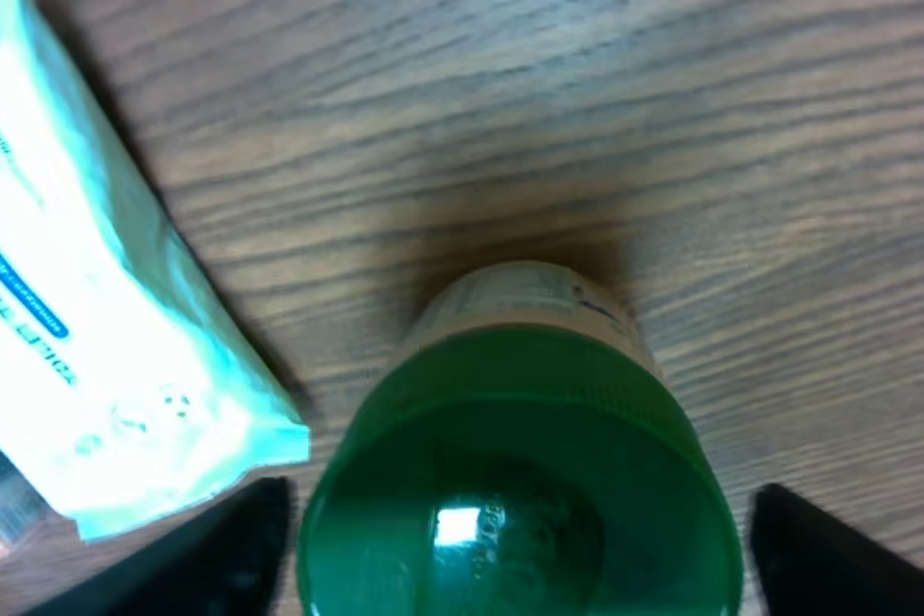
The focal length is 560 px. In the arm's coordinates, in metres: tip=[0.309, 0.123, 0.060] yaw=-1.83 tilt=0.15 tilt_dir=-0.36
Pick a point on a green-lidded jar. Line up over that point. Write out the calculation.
Green-lidded jar: at (519, 495)
Where the gripper would land: (522, 509)
Gap right in the picture ≈ 0.000 m
Gap up in the picture ≈ 0.017 m
Picture right, in the arm's axes = (cos(yaw), sin(yaw)) = (cos(-1.83), sin(-1.83)) = (-0.256, -0.967)
Picture up, in the arm's axes = (-sin(yaw), cos(yaw)) = (0.967, -0.256)
Move = gap right × picture right + gap up × picture up = 0.000 × (-0.256, -0.967) + 0.017 × (0.967, -0.256) = (0.016, -0.004) m
Target = tip + move = (0.309, 0.123) + (0.016, -0.004) = (0.325, 0.119) m
Length of the move = √(0.016² + (-0.004)²) = 0.016 m
Lined up to begin with (within 0.02 m)? 0.016 < 0.02, so yes
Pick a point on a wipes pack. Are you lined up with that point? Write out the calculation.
Wipes pack: at (139, 409)
Where the gripper would land: (522, 509)
Gap right in the picture ≈ -0.100 m
Gap up in the picture ≈ -0.007 m, after correcting for the viewing angle (in raw pixels, the point is above the landing spot)
Picture right, in the arm's axes = (cos(yaw), sin(yaw)) = (cos(-1.83), sin(-1.83)) = (-0.256, -0.967)
Picture up, in the arm's axes = (-sin(yaw), cos(yaw)) = (0.967, -0.256)
Move = gap right × picture right + gap up × picture up = -0.100 × (-0.256, -0.967) + (-0.007) × (0.967, -0.256) = (0.019, 0.098) m
Target = tip + move = (0.309, 0.123) + (0.019, 0.098) = (0.328, 0.221) m
Length of the move = √(0.019² + 0.098²) = 0.100 m
Lined up (within 0.02 m)? 0.100 ≥ 0.02, so no
